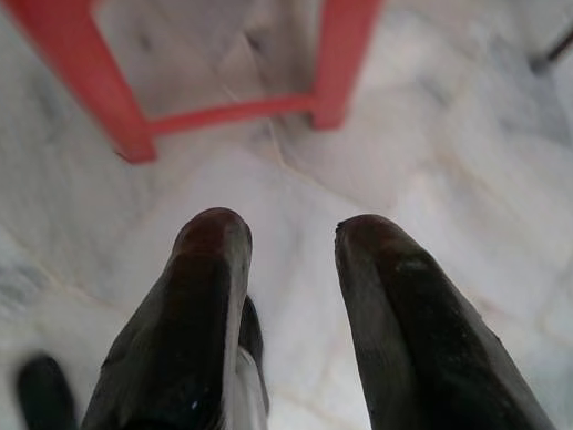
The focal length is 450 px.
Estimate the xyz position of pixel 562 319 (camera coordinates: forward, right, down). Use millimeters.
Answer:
(702, 421, 159)

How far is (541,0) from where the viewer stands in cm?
74.1

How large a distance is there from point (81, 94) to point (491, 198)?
588mm

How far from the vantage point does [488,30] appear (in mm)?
718

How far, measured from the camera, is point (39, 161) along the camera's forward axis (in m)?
0.643

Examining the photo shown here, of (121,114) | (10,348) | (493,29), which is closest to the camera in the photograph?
(121,114)

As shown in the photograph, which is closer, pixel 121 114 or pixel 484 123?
pixel 121 114

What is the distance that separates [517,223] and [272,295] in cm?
39.1

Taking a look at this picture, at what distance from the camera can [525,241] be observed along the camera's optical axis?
2.295 feet

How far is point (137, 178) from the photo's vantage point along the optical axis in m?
0.651

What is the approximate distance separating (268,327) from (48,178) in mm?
389

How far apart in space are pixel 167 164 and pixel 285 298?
10.32 inches

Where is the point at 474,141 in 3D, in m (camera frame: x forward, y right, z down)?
(0.696, 0.290, -0.114)

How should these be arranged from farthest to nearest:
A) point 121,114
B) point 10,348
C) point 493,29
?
point 493,29, point 10,348, point 121,114

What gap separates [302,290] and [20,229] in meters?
0.418

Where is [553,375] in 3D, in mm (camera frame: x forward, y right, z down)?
(699, 404, 242)

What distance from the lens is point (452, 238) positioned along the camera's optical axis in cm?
68.9

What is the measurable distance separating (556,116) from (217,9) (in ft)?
1.821

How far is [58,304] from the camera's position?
63.8 centimetres

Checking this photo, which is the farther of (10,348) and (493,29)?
(493,29)

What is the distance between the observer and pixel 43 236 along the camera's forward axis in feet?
2.099

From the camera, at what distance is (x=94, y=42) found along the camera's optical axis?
1.125 feet
